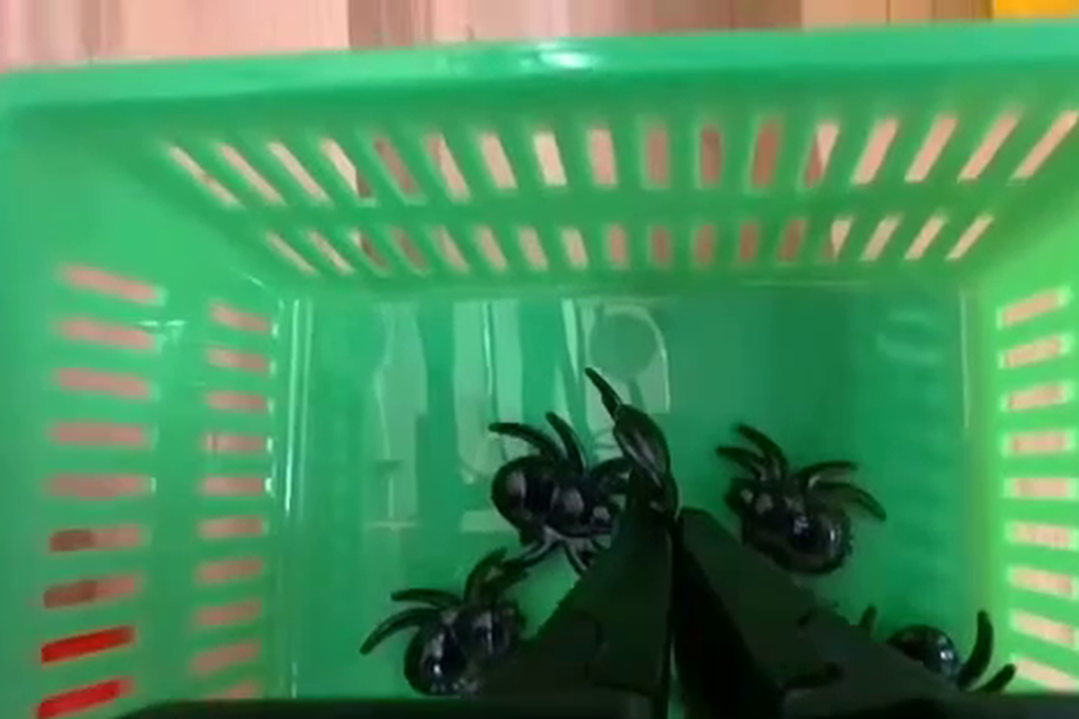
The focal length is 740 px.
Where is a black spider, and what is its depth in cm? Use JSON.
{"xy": [467, 623], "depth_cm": 13.1}
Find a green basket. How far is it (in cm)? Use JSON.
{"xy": [930, 249], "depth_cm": 12.3}
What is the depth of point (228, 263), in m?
0.12
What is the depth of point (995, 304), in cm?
12.8
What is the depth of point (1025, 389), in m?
0.12
